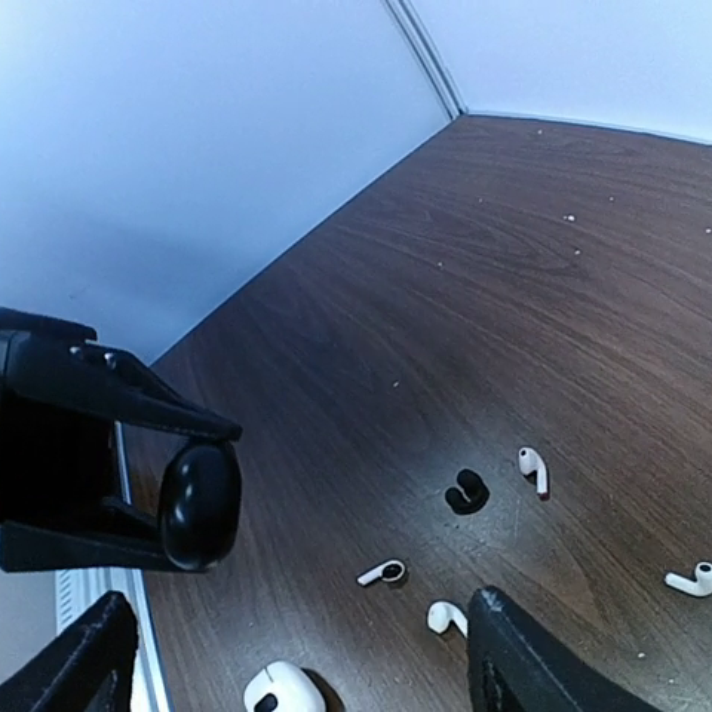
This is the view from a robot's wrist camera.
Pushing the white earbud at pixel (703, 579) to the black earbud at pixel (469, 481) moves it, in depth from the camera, farther
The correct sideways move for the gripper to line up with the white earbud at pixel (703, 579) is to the right.
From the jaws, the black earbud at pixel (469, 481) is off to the right as seen in the photo.
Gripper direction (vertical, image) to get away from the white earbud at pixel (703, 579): up.
